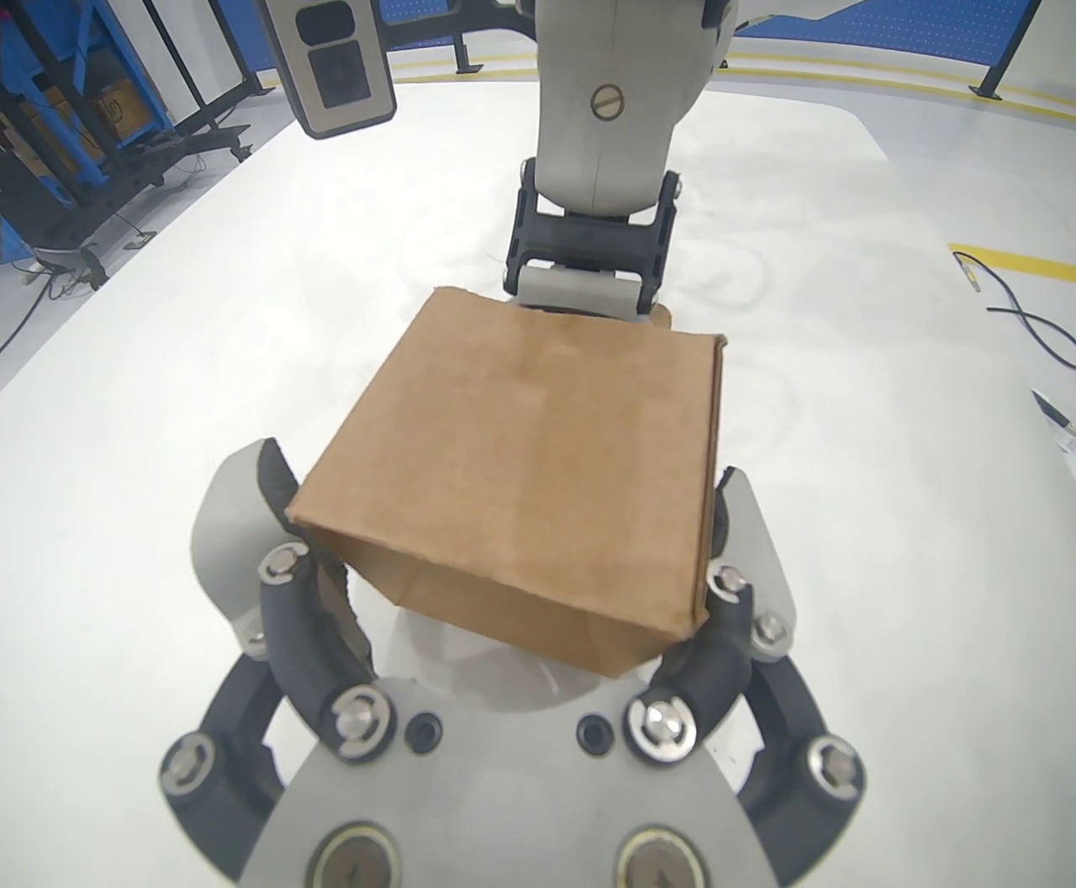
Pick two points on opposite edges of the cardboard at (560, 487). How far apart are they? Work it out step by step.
True size ≈ 8.4 cm
Edge pixels: (329, 446), (711, 514)
Apparent size = √((711 - 329)² + (514 - 446)²) = 388 px
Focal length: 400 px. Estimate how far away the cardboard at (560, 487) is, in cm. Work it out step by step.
Depth = focal length · true size / apparent size = 400 · 8.4 / 388 = 8.7 cm
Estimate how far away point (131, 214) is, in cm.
178.2
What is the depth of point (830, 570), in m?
0.146
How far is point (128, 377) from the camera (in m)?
0.225
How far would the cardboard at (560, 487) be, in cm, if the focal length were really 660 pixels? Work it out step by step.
Depth = focal length · true size / apparent size = 660 · 8.4 / 388 = 14.3 cm
